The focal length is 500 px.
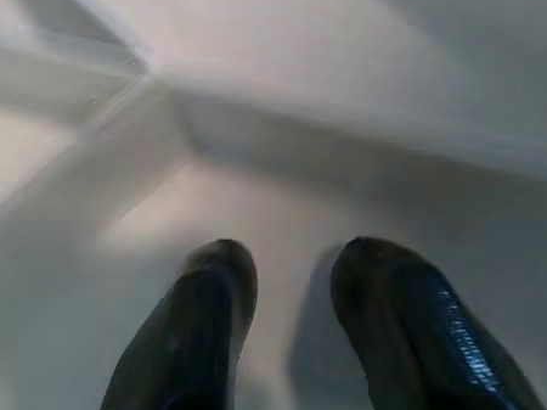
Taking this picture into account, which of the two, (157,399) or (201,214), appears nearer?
(157,399)

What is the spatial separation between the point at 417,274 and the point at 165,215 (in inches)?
2.39

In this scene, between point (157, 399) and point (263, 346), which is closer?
point (157, 399)

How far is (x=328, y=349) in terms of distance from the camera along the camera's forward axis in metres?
0.10

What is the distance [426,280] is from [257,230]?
0.151 feet

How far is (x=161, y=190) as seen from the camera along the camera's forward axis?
0.375ft

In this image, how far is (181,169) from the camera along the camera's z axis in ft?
0.38

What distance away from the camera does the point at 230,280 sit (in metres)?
0.08

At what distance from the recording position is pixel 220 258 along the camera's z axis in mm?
88

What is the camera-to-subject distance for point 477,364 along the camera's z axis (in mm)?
63

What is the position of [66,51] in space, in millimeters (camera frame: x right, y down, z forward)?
(-47, -34, 108)

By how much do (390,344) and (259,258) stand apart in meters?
0.04

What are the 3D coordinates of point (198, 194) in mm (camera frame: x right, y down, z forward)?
(-17, -3, 114)

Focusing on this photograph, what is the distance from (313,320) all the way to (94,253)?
0.05 metres

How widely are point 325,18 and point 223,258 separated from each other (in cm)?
5.4

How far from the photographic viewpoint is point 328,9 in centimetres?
10.3

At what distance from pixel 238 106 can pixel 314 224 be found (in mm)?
31

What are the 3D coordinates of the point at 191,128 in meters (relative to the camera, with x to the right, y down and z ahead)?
(-0.018, -0.017, 0.110)

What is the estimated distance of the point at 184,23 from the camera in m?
0.10

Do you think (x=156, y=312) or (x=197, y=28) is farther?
(x=197, y=28)

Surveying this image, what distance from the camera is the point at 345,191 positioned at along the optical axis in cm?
10.7
